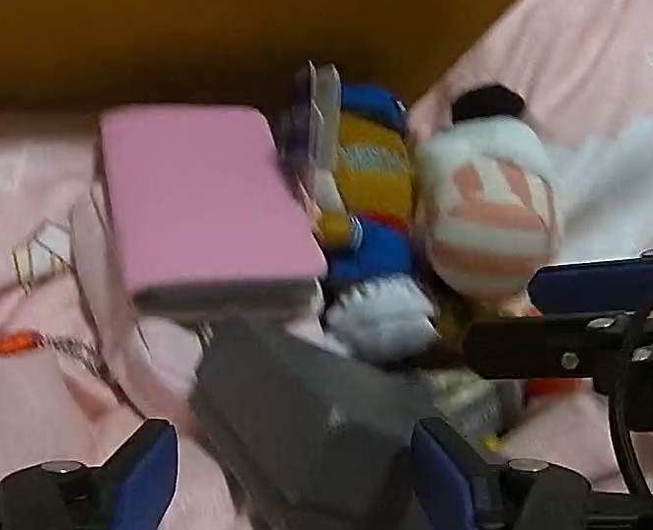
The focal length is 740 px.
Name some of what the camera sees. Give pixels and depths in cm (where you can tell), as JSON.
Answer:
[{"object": "orange box", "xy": [134, 2], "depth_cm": 26.7}, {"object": "white striped plush", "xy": [494, 204], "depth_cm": 27.9}, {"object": "pink case", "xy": [208, 209], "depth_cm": 26.4}, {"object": "dark grey box", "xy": [307, 426]}]

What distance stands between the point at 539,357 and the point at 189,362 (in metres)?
0.108

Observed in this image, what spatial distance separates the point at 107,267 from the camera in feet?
0.859

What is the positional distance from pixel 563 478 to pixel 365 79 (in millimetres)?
290

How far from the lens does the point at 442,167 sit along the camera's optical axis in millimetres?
312

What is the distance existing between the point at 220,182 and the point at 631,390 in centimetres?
16.7

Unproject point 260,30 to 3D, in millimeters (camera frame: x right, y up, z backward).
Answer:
(-28, 101, -306)

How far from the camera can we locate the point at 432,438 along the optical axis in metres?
0.126

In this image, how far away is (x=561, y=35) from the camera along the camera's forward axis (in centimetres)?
40.1

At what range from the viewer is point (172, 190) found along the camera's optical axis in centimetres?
26.5

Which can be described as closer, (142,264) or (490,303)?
(142,264)

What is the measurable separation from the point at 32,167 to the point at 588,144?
27.6 cm

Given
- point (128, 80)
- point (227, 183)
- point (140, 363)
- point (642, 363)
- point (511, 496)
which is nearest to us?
point (511, 496)

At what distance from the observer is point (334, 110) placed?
282mm

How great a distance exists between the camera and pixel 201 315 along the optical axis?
0.243 metres

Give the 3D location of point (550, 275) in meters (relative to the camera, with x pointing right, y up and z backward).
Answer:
(0.079, -0.004, -0.251)

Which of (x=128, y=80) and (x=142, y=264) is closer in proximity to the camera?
(x=142, y=264)

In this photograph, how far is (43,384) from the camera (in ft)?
0.695
